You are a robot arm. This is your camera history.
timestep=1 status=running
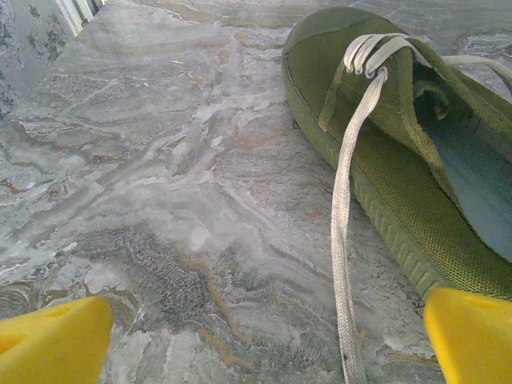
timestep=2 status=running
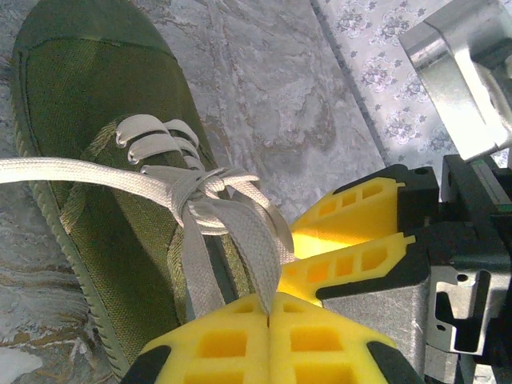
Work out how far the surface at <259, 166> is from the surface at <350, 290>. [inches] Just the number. 7.9
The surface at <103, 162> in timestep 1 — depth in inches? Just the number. 8.4
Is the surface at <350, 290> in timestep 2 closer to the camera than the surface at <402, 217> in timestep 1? yes
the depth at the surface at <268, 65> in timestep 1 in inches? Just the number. 10.7
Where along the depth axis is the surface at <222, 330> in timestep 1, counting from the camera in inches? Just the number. 5.7
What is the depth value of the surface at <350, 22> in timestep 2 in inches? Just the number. 23.9
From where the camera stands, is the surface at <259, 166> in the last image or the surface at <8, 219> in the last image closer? surface at <8, 219> in the last image
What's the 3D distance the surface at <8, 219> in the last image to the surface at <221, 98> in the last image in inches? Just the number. 7.5
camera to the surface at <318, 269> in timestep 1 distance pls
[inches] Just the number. 6.3
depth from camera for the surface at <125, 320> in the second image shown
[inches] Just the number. 5.1
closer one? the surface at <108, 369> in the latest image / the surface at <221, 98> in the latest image surface at <108, 369> in the latest image
